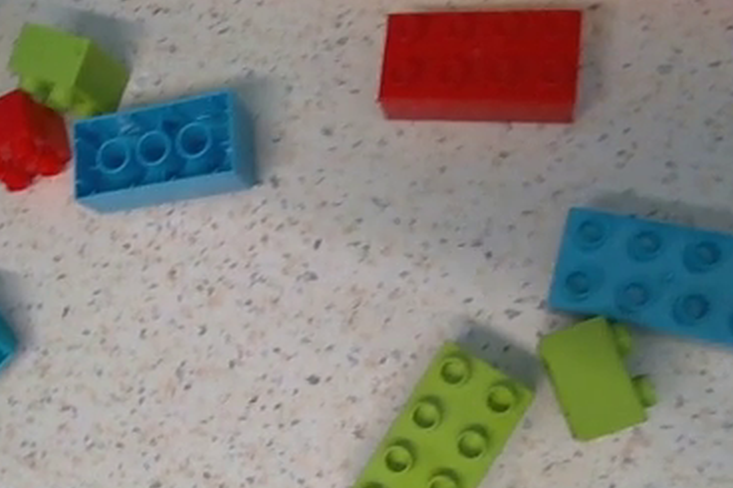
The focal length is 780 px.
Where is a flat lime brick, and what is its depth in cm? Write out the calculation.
Position in the image: (437, 451)
Opposite edges: (393, 425), (480, 480)
Span in pixels = sqrt((480 - 393)^2 + (480 - 425)^2) = 103 px
True span: about 3.1 cm
Depth = focal length * true span / span in pixels = 780 * 3.1 / 103 = 23.5 cm
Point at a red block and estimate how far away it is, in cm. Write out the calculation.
Position in the image: (479, 64)
Opposite edges: (381, 65), (578, 65)
Span in pixels = 578 - 381 = 197 px
True span: about 6.3 cm
Depth = focal length * true span / span in pixels = 780 * 6.3 / 197 = 24.9 cm
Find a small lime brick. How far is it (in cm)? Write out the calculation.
Position in the image: (592, 377)
Opposite edges: (576, 324), (620, 431)
Span in pixels = sqrt((620 - 576)^2 + (431 - 324)^2) = 116 px
True span: about 3.2 cm
Depth = focal length * true span / span in pixels = 780 * 3.2 / 116 = 21.5 cm
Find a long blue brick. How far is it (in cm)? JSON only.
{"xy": [674, 277], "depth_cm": 22.7}
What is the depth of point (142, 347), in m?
0.294
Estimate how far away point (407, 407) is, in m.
0.244
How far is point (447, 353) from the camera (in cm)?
24.3
